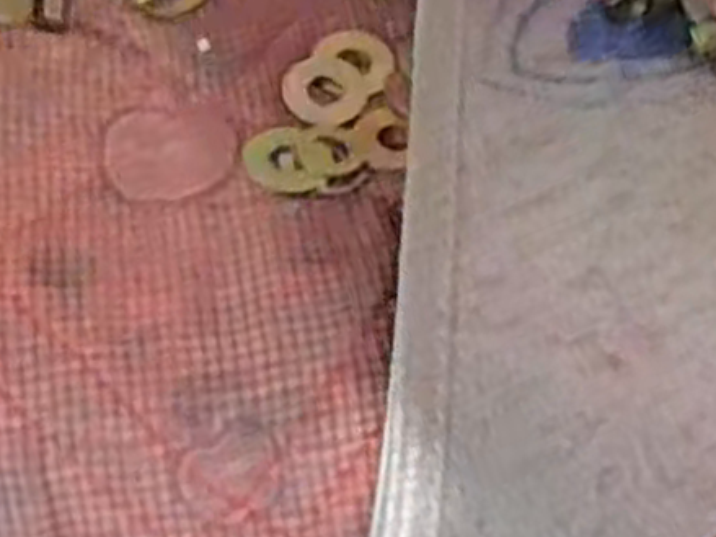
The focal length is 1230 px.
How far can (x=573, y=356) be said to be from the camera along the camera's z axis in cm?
29.6

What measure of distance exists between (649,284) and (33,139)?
0.17 metres

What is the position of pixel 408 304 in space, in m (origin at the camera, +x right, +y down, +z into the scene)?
(0.012, 0.009, 0.300)

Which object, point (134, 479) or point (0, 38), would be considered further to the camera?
point (0, 38)

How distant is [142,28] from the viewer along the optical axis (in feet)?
1.18

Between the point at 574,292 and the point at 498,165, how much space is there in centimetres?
4.0

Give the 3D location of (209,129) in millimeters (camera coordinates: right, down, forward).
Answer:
(-41, -39, 341)

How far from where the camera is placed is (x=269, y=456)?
289 millimetres

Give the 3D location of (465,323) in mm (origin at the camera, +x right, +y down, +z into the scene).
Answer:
(26, 13, 295)

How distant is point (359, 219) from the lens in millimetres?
322

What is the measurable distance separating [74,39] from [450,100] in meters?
0.11

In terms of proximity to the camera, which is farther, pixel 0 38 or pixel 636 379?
pixel 0 38

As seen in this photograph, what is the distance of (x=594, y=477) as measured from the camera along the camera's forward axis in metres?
0.28

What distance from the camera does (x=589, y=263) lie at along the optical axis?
31.4cm

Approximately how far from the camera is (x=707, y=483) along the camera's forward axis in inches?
11.27

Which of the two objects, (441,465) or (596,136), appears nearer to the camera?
(441,465)

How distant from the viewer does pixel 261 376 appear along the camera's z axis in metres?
0.29

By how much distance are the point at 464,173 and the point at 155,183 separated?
0.267 feet

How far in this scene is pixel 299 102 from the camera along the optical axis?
13.77 inches

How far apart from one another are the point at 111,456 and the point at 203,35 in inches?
5.31

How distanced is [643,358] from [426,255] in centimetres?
5.8
